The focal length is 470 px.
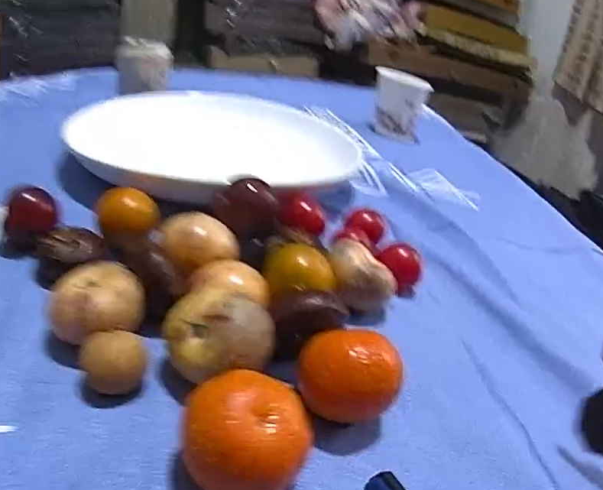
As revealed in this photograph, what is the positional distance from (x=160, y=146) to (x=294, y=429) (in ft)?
1.10

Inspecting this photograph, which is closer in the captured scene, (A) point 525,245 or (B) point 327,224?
(B) point 327,224

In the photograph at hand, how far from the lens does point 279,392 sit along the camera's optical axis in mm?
158

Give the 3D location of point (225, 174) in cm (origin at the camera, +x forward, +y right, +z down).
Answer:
(38.5, -6.1, -5.9)

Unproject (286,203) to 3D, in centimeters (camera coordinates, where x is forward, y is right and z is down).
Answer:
(32.1, -0.9, -2.8)

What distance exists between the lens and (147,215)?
0.27 metres

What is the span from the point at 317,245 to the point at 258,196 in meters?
0.04

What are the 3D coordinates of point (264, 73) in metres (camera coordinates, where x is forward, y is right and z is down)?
(1.500, -0.094, -0.575)

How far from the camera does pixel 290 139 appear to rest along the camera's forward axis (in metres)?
0.48

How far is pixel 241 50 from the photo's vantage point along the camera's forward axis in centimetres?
144.3

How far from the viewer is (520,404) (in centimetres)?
23.4

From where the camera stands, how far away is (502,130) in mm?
1868

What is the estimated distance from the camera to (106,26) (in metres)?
1.29

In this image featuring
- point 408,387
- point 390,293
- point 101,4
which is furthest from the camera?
point 101,4

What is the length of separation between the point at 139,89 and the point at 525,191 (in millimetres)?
492

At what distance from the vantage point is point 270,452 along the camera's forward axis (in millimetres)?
141

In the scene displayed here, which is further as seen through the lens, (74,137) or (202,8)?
(202,8)

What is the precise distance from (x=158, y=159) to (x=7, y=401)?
0.27 metres

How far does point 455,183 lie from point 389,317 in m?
0.29

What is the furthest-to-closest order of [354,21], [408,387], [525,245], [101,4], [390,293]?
[354,21]
[101,4]
[525,245]
[390,293]
[408,387]

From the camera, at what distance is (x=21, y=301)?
0.721 ft

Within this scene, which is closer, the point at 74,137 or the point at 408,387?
the point at 408,387

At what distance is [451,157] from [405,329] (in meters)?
0.40
